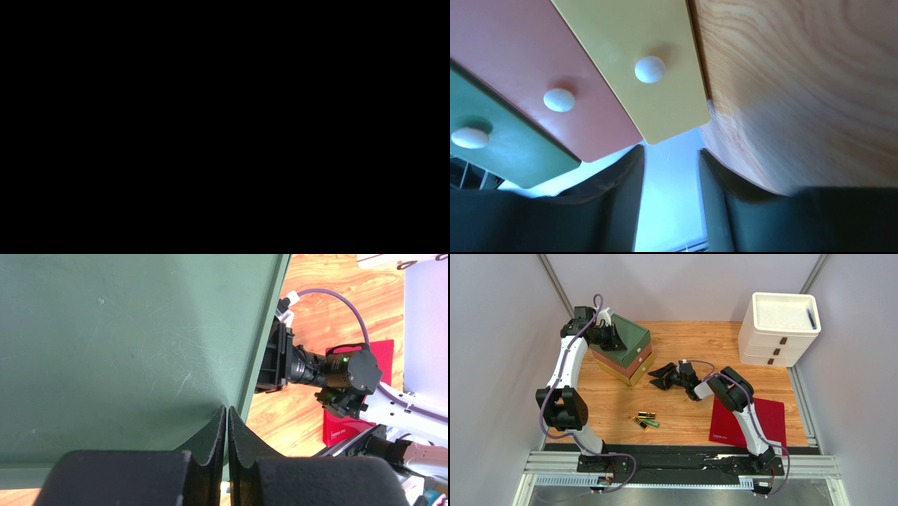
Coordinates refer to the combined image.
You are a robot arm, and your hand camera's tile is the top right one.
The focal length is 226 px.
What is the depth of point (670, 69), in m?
0.161
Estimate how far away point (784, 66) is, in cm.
7.2
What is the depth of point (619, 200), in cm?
7.8
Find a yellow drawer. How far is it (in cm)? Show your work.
Location: (628, 32)
Opposite edges: (604, 78), (691, 20)
Size in the image = √((691 - 604)² + (78 - 20)²) = 105 px
Real size ≈ 6.7 cm
Depth = focal length · real size / size in the image = 226 · 6.7 / 105 = 14.4 cm
